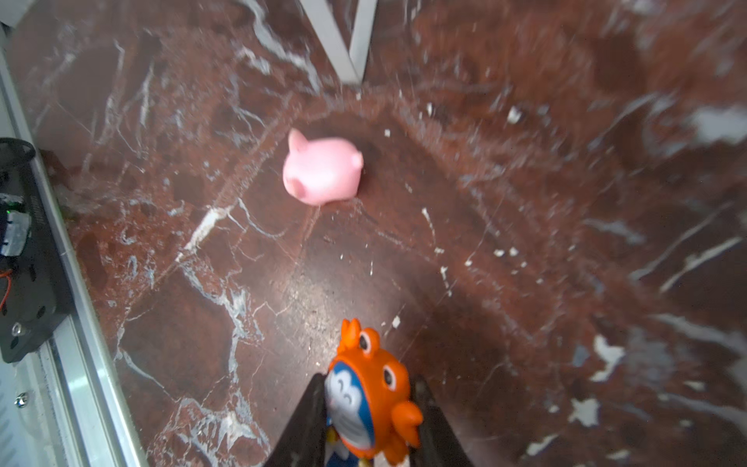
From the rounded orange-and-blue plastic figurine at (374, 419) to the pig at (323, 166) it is 10.3 centimeters.
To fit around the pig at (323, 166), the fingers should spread 4.0 centimeters.
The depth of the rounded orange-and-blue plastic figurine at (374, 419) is 7.1 centimeters.
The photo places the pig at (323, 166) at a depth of 13.3 centimeters.
